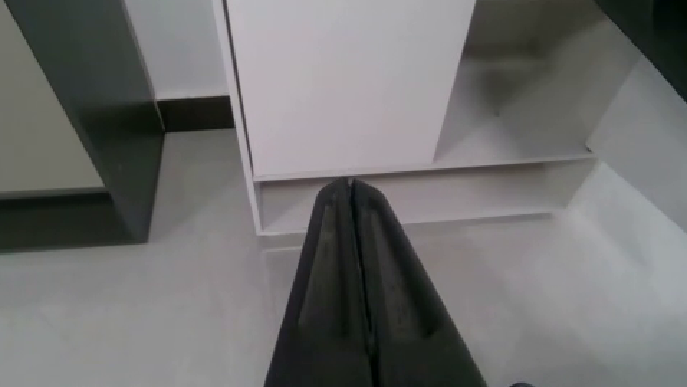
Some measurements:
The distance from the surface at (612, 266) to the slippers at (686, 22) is 16.2 inches.
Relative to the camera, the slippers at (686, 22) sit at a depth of 15.3 inches.
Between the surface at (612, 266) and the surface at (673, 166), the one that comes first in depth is the surface at (673, 166).
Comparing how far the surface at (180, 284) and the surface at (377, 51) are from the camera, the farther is the surface at (180, 284).
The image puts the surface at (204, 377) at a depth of 22.1 inches.
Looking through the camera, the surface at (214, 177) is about 30.7 inches away.
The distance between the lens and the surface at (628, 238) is 28.8 inches.
